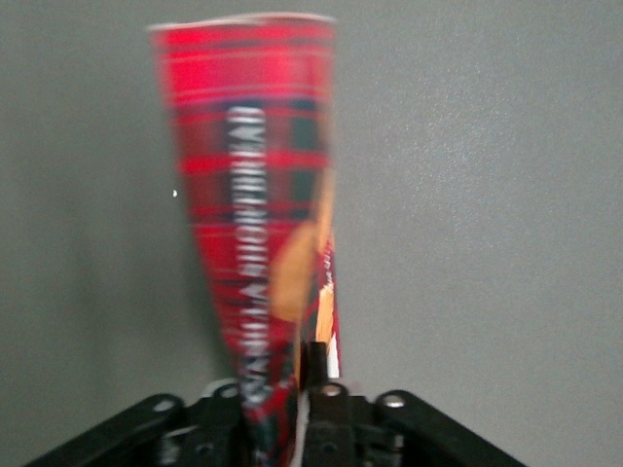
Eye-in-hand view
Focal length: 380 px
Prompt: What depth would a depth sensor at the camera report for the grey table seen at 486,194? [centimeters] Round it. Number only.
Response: 20

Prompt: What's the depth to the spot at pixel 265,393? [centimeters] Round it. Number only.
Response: 10

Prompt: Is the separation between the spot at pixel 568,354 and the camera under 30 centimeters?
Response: yes

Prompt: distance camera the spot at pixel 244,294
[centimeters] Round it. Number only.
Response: 10

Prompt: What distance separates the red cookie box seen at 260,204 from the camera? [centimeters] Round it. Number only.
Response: 10

